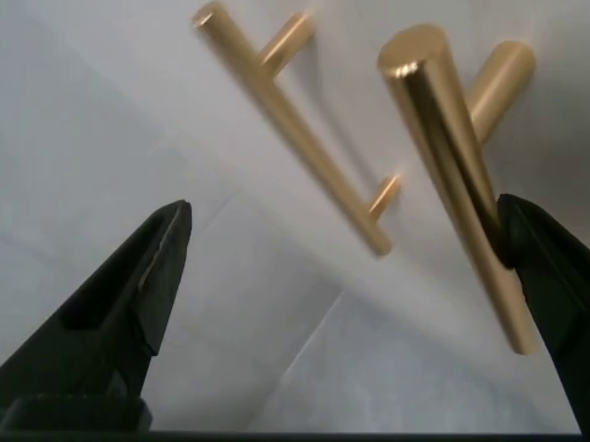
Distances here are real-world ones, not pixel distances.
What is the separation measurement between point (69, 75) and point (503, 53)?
455mm

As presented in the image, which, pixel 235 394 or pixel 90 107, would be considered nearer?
pixel 90 107

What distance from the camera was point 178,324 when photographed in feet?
2.12

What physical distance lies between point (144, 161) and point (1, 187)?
149 millimetres

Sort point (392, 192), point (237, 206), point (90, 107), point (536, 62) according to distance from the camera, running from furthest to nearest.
point (237, 206) → point (90, 107) → point (392, 192) → point (536, 62)

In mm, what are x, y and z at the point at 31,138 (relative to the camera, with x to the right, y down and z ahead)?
(-279, -88, 438)

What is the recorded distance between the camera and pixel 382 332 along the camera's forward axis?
2.593 feet

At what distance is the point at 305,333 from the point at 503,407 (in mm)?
384

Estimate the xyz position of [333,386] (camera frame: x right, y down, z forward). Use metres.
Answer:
(0.078, 0.327, 0.792)

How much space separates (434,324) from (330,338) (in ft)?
1.34

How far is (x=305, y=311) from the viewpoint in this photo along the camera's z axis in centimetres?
81.5

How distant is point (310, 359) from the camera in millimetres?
851

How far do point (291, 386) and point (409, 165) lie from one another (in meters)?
0.76

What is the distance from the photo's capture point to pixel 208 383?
2.397 ft

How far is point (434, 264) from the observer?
289 millimetres

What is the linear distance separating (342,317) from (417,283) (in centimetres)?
51.5

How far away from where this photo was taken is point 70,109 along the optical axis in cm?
44.9

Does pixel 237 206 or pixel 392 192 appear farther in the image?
pixel 237 206

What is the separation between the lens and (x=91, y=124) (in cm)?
46.6

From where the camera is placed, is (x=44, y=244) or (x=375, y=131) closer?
(x=375, y=131)

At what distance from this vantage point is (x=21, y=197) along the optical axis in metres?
0.45

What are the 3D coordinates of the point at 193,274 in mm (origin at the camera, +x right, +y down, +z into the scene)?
(-154, 82, 625)

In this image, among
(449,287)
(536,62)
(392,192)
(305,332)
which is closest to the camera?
(536,62)
